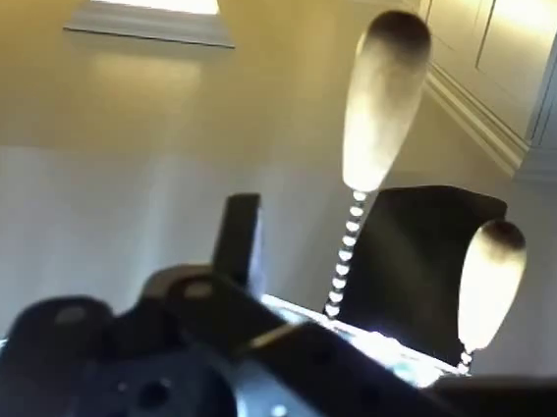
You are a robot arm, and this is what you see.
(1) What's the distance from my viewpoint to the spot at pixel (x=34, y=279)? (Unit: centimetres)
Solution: 114.6 centimetres, roughly.
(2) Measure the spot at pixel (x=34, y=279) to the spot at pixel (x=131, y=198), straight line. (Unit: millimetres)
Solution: Somewhere around 297 millimetres.
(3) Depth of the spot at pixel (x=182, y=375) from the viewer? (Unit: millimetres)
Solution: It's 118 millimetres away.
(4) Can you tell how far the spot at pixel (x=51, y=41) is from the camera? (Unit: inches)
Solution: That's 82.4 inches.
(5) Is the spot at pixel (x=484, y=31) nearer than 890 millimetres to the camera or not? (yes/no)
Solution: No.
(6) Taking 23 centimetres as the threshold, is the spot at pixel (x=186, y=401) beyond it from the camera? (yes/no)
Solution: No.
